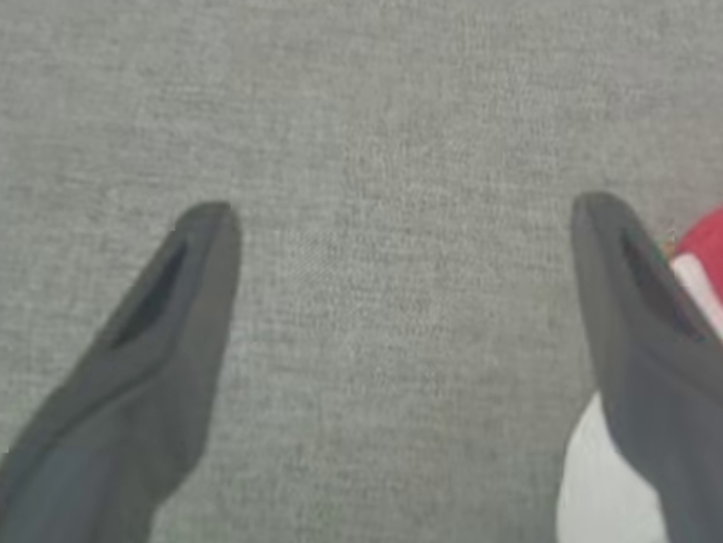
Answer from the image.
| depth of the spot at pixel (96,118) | 189 millimeters |
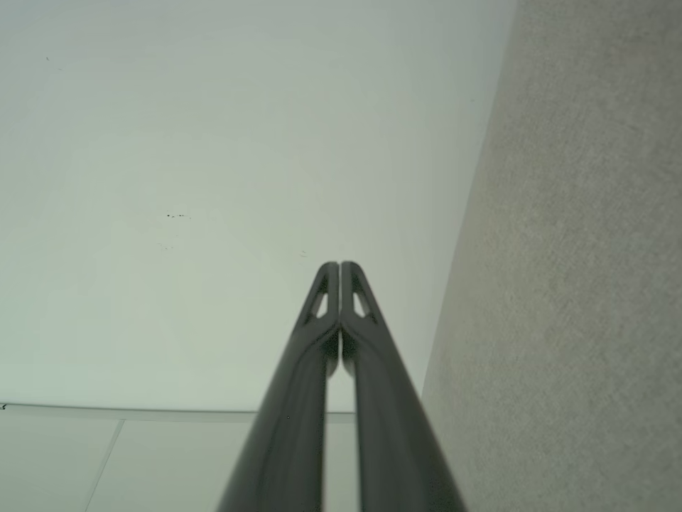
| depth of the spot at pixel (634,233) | 166 millimeters |
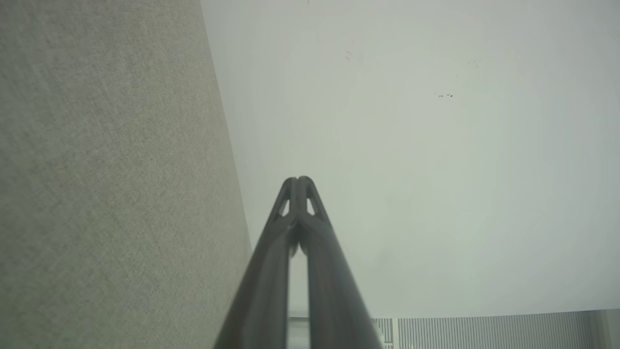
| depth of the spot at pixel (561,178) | 694 millimeters |
